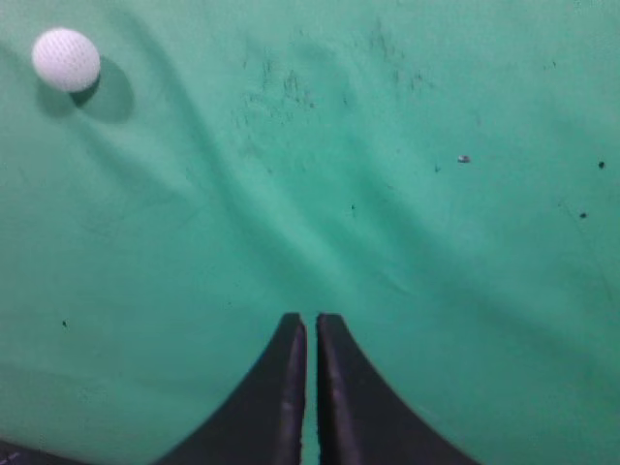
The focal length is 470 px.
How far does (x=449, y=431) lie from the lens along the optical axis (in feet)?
0.985

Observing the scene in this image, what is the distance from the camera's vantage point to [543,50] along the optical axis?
0.286 meters

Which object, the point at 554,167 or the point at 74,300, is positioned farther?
the point at 74,300

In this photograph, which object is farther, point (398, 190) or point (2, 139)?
point (2, 139)

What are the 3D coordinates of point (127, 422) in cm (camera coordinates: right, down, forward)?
(-13.1, 14.7, 33.9)

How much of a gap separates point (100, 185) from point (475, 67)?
0.261m

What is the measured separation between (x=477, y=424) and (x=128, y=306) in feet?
0.799

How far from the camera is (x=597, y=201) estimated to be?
0.931 ft

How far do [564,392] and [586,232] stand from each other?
0.097m

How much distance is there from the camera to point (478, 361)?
0.296 metres

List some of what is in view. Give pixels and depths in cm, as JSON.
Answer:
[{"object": "cloth", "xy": [435, 253], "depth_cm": 29.8}]

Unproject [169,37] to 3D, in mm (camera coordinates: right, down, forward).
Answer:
(-97, -120, 324)

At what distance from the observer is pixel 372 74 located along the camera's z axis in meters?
0.303

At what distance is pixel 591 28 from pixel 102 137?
31.9 centimetres

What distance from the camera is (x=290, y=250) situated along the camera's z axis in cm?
31.4

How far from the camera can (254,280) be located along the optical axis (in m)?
0.319

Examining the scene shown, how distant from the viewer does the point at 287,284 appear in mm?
315
